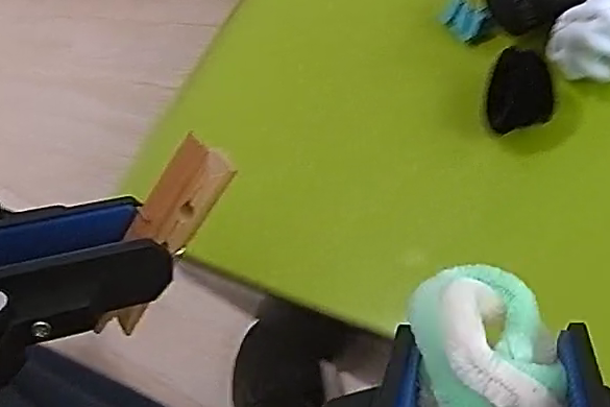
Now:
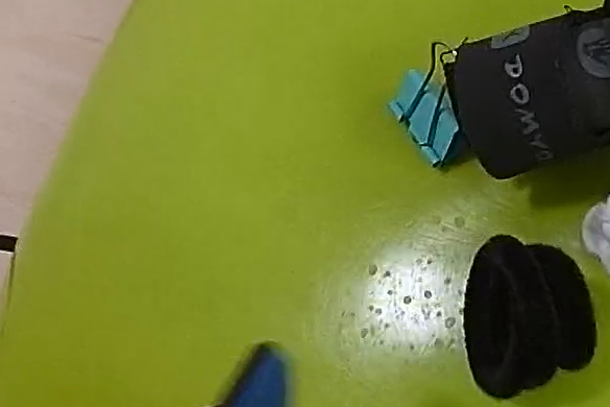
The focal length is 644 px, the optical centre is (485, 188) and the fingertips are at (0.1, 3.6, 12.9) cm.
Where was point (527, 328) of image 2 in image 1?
[517, 86]
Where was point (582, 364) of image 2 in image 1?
[547, 119]
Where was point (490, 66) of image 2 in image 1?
out of view
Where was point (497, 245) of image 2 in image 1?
[506, 53]
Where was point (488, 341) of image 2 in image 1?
[497, 101]
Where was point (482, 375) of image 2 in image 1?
[493, 121]
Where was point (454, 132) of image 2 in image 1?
[480, 19]
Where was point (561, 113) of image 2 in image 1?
out of view
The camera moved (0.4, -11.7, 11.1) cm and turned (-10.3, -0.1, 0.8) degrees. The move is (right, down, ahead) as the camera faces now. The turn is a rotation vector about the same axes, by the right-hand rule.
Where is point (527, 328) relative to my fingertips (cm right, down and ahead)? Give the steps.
Same point in image 1: (517, 86)
Lens distortion: small
Without the rotation = (517, 86) rotated by (10.3, 0.1, -0.8) degrees = (517, -38)
Shift in y = -38 − 328 = -366 px
Pixels from centre = -38 − 188 = -226 px
Depth = (focal length × move down − pixels from centre × move ahead) / shift = (644 × (-11.7) − (-226) × 11.1) / (-366) = (-7534.8 − (-2508.6)) / (-366) = -5026.2 / (-366) = 13.7 cm
Right of the camera = (x − centre x) × depth / focal length = (527 − 485) × 13.7 / 644 = 0.9 cm
Down from the camera = (y − centre y) × depth / focal length = (328 − 188) × 13.7 / 644 = 3.0 cm
From the fingertips = (right, down, depth) − fingertips = (0.9, 3.0, 13.7) − (0.1, 3.6, 12.9) = (0.8, -0.6, 0.8) cm
Between the fingers? maybe
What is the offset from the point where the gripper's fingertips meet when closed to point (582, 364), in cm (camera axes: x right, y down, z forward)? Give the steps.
Same point in image 1: (547, 119)
Lens distortion: small
Without the rotation = (547, 119) rotated by (10.3, 0.1, -0.8) degrees = (549, -3)
Shift in y = -3 − 364 = -367 px
Pixels from centre = -3 − 188 = -191 px
Depth = (focal length × move down − pixels from centre × move ahead) / shift = (644 × (-11.7) − (-191) × 11.1) / (-367) = (-7534.8 − (-2120.1)) / (-367) = -5414.7 / (-367) = 14.8 cm
Right of the camera ≈ 2.3 cm
Down from the camera ≈ 4.2 cm
From the fingertips = (right, down, depth) − fingertips = (2.3, 4.2, 14.8) − (0.1, 3.6, 12.9) = (2.2, 0.6, 1.9) cm
Between the fingers? no
